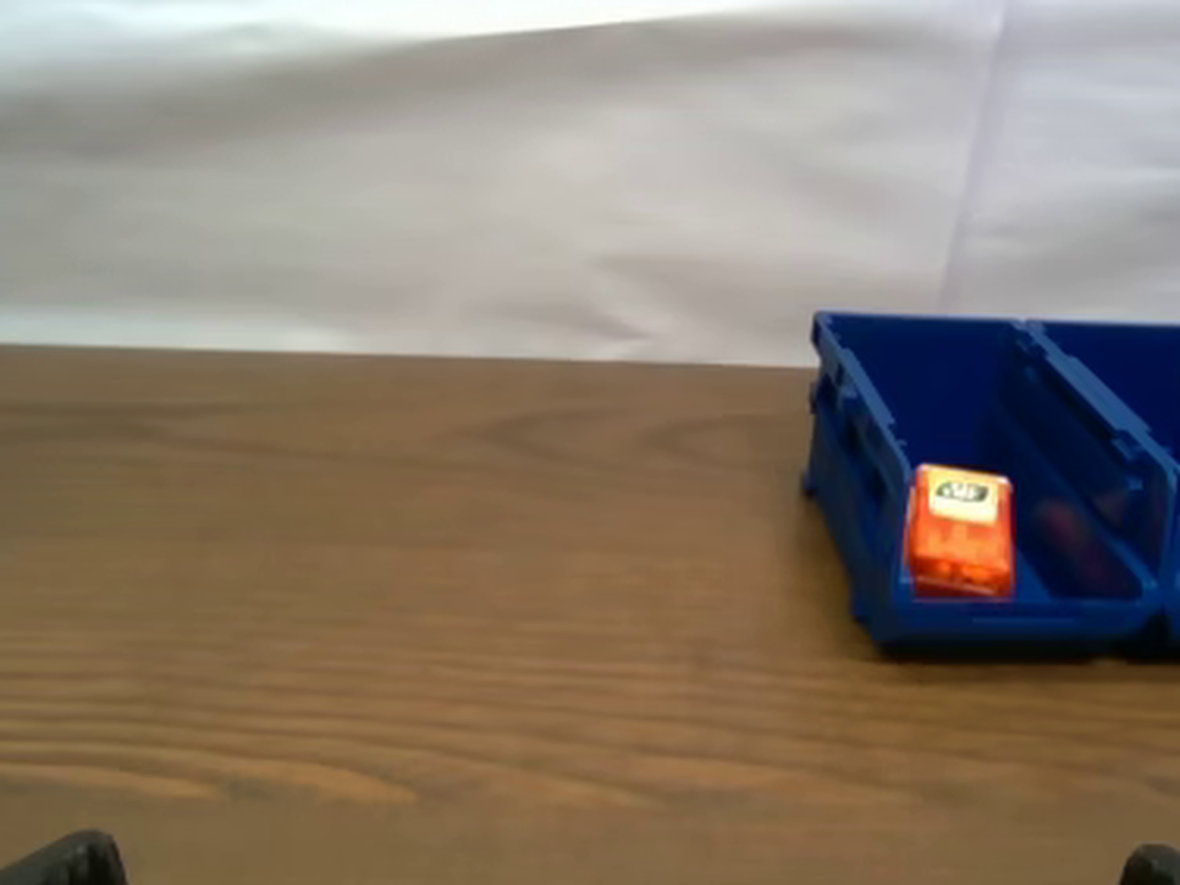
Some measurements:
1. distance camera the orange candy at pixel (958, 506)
0.395 m.
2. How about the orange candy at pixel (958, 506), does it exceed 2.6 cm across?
Yep.
